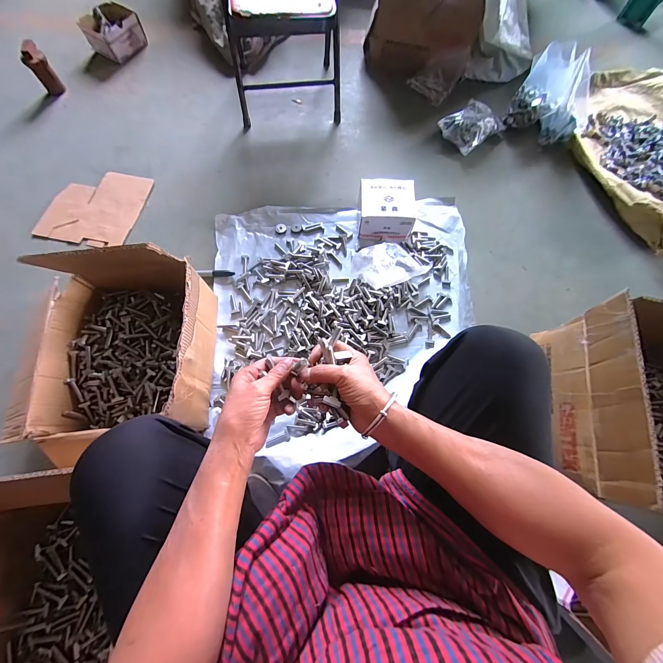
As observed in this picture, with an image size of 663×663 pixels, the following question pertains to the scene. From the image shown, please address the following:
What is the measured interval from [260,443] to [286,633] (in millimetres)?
167

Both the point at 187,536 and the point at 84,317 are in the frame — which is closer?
the point at 187,536

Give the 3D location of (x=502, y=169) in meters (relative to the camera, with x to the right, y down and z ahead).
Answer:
(0.540, -0.512, 0.927)

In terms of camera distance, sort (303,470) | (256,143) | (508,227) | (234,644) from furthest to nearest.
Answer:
(256,143) → (508,227) → (303,470) → (234,644)

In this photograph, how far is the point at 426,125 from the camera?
100.1 centimetres

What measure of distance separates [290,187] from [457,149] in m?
0.55

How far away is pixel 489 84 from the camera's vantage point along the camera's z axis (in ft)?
3.54

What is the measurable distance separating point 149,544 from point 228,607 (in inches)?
3.56

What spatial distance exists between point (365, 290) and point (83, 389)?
65.5 cm

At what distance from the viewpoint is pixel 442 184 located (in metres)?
0.91

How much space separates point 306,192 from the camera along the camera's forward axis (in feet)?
2.97

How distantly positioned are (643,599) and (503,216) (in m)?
0.91

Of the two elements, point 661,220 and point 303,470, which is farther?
point 661,220

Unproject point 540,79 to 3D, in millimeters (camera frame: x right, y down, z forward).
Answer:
(656, -790, 922)

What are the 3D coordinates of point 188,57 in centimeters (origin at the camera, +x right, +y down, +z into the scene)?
(-54.3, -104.2, 111.9)

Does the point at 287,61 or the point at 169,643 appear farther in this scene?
the point at 287,61

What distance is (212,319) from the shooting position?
28.12 inches

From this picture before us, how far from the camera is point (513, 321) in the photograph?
79.0cm

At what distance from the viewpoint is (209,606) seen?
24.2 centimetres

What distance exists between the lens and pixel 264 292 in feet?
2.54

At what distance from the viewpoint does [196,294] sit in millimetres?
620

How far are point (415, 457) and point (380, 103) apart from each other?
1213mm

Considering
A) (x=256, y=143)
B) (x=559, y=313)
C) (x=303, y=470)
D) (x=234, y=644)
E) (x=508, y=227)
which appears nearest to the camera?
(x=234, y=644)
